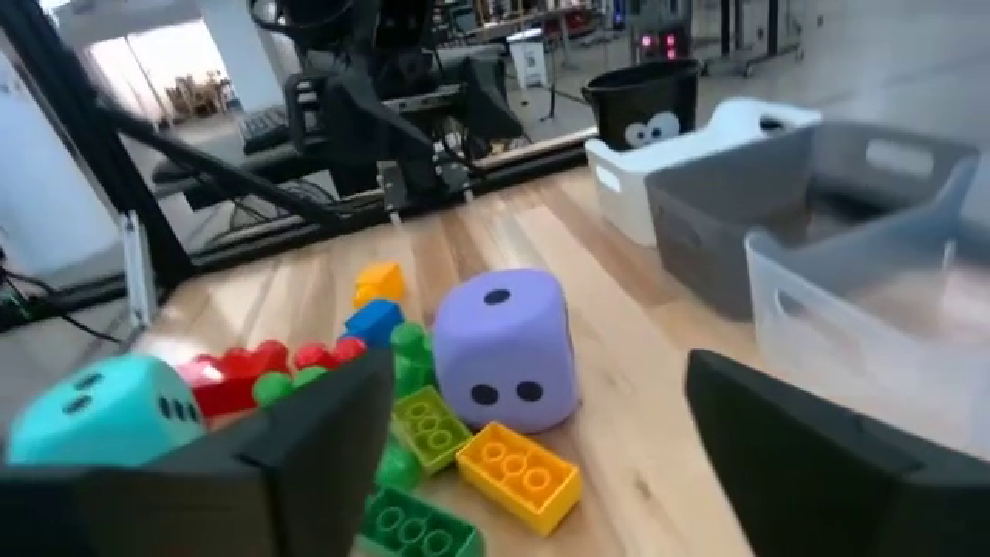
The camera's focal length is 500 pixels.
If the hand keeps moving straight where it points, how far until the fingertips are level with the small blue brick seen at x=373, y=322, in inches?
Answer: 11.1 inches
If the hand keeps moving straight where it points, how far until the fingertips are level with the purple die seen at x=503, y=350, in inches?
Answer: 6.1 inches
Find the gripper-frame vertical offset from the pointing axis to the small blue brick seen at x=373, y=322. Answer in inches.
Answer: Down by 4.8 inches
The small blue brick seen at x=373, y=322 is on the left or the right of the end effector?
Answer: Left
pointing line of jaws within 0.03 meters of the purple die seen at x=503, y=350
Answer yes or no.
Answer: No
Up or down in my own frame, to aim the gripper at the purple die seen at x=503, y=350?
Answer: Down
